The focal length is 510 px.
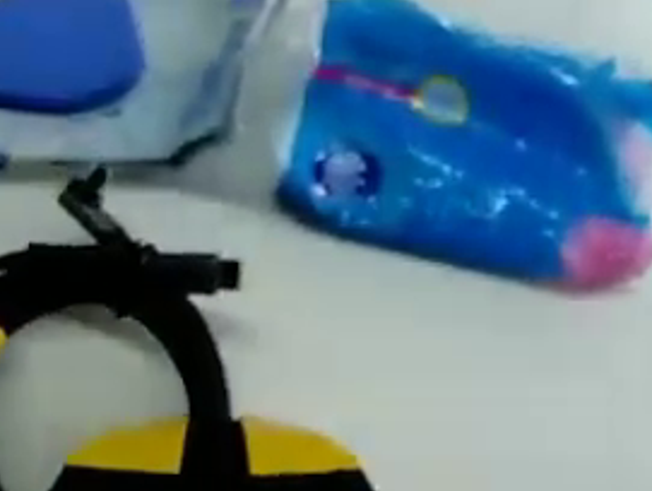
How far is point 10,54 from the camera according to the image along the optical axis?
168mm

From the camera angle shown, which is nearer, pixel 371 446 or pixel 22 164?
pixel 371 446

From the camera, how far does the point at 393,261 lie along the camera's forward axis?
0.157 m

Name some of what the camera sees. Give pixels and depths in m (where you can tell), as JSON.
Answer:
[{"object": "blue tissue pack", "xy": [484, 138], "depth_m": 0.159}, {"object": "blue lid", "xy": [44, 54], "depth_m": 0.169}, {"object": "cable", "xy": [135, 270]}]

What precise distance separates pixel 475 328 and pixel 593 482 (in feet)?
0.215

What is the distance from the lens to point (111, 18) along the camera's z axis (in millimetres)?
178

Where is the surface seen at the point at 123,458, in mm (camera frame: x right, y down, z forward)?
(-34, 39, 80)

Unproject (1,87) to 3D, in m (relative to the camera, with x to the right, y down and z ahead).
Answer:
(-0.124, -0.061, 0.161)

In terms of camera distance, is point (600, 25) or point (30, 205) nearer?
point (30, 205)

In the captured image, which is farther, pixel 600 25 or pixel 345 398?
pixel 600 25

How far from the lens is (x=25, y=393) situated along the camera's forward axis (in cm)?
12.7

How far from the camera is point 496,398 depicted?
0.461 feet

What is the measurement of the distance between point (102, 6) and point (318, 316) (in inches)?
6.07

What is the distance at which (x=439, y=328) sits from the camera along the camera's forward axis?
14.9 centimetres

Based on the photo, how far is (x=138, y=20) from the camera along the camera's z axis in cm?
18.2

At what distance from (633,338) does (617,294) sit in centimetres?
1.6

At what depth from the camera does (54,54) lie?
6.64 inches

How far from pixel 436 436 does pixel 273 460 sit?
0.065 m
